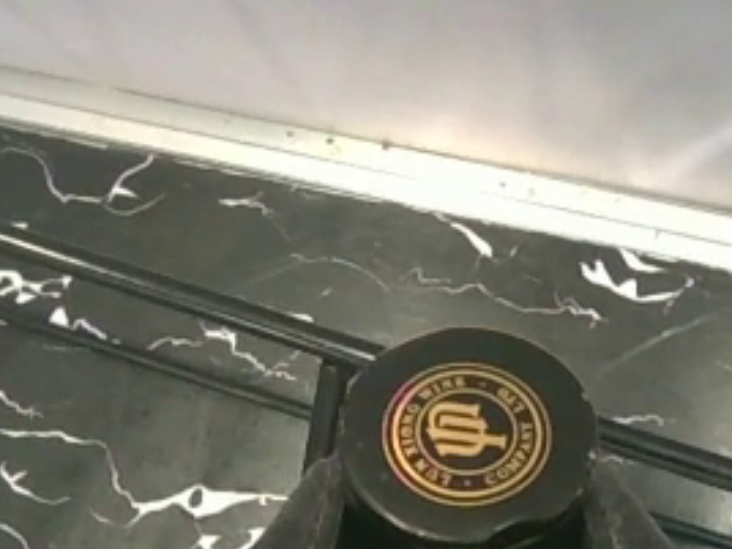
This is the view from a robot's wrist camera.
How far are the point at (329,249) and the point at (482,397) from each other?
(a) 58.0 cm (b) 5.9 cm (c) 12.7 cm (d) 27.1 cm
d
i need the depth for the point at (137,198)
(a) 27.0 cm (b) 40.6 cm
b
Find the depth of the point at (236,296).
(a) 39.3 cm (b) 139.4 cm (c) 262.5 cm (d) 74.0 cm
a
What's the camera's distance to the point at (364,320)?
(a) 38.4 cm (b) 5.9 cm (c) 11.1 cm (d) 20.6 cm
a
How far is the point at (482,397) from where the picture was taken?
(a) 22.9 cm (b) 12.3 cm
b
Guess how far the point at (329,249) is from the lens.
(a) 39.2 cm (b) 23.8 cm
a
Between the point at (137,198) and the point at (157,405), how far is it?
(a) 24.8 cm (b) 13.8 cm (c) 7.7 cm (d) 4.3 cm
c
